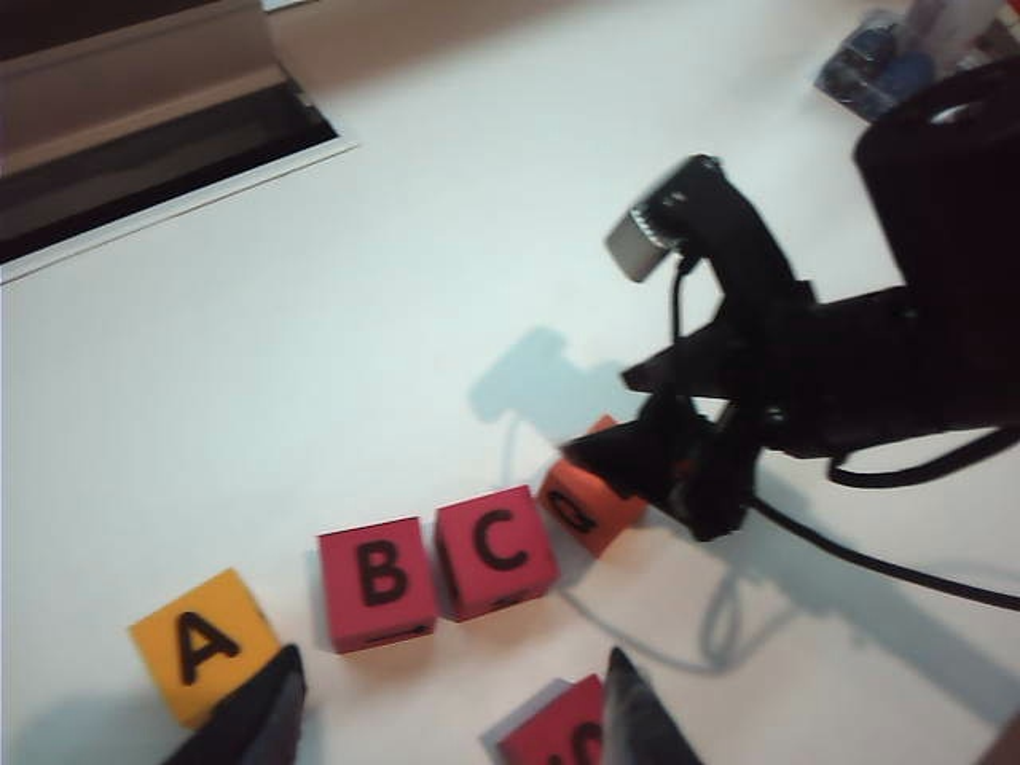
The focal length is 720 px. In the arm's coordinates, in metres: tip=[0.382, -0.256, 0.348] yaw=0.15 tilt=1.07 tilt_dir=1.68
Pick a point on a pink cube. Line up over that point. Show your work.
Pink cube: pixel (496, 550)
Spot straight below the gripper: below the image
Error right in the image ≈ 0.018 m
Error up in the image ≈ 0.105 m
Image right, in the arm's axes = (cos(yaw), sin(yaw)) = (cos(0.15), sin(0.15)) = (0.989, 0.149)
Image up, in the arm's axes = (-sin(yaw), cos(yaw)) = (-0.149, 0.989)
Move = error right × image right + error up × image up = 0.018 × (0.989, 0.149) + 0.105 × (-0.149, 0.989) = (0.002, 0.107) m
Target = tip + move = (0.382, -0.256) + (0.002, 0.107) = (0.384, -0.149) m
Length of the move = √(0.002² + 0.107²) = 0.107 m
Lined up before moving (within 0.02 m)? 0.107 ≥ 0.02, so no
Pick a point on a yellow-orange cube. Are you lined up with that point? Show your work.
Yellow-orange cube: pixel (200, 646)
Spot straight below the gripper: below the image
Error right in the image ≈ -0.113 m
Error up in the image ≈ 0.055 m
Image right, in the arm's axes = (cos(yaw), sin(yaw)) = (cos(0.15), sin(0.15)) = (0.989, 0.149)
Image up, in the arm's axes = (-sin(yaw), cos(yaw)) = (-0.149, 0.989)
Move = error right × image right + error up × image up = -0.113 × (0.989, 0.149) + 0.055 × (-0.149, 0.989) = (-0.120, 0.038) m
Target = tip + move = (0.382, -0.256) + (-0.120, 0.038) = (0.262, -0.218) m
Length of the move = √((-0.120)² + 0.038²) = 0.126 m
Lined up (within 0.02 m)? 0.126 ≥ 0.02, so no
